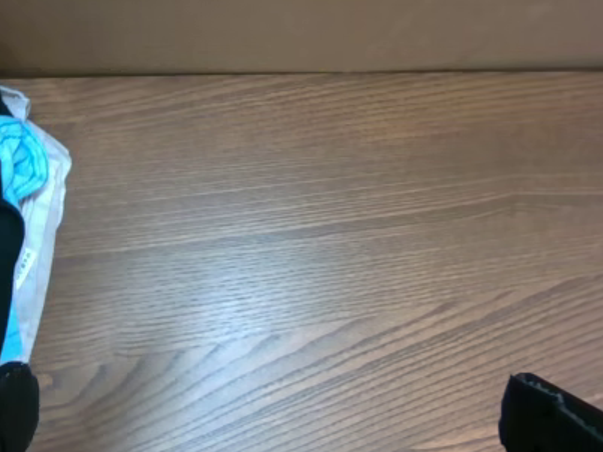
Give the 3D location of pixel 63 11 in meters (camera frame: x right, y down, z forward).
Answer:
(-0.173, -0.156, 0.338)

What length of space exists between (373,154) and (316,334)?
0.195m

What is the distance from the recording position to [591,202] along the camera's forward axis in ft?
1.948

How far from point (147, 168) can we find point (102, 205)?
5.2 cm

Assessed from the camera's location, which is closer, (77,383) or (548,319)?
(77,383)

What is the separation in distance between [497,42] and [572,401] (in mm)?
516

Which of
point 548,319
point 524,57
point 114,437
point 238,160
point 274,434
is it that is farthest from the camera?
point 524,57

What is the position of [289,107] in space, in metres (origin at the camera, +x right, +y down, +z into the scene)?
(-0.013, -0.121, 0.494)

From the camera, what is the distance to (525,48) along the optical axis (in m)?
0.546

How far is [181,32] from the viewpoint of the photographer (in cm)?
39.0

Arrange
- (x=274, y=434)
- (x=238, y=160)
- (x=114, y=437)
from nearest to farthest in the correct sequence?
(x=114, y=437) → (x=274, y=434) → (x=238, y=160)

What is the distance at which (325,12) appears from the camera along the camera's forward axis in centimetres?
39.7

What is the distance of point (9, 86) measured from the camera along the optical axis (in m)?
0.410

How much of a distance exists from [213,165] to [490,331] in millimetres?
323

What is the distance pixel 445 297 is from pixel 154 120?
0.332 m

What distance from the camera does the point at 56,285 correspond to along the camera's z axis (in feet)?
1.259

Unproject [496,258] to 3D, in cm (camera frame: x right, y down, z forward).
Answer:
(20.5, 3.4, 52.9)

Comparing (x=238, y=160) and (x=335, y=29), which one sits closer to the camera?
(x=335, y=29)

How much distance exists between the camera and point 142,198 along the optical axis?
1.392ft

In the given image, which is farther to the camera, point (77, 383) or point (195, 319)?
point (195, 319)

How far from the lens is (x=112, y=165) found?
422mm

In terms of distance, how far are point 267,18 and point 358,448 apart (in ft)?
1.224

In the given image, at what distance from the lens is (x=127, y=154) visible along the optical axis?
1.408 feet
